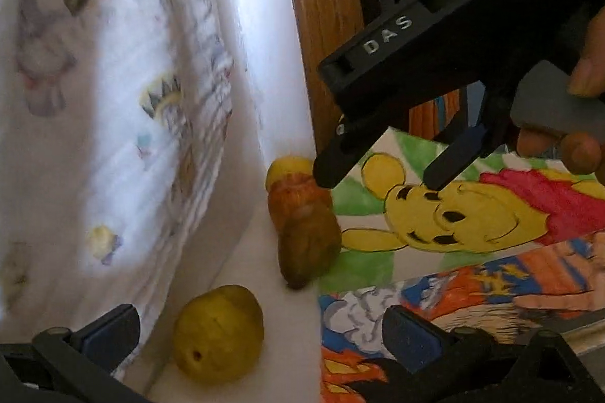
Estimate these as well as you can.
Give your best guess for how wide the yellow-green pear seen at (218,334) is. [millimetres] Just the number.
54

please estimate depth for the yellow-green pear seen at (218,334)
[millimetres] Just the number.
206

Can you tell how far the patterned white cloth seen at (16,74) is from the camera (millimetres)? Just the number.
115

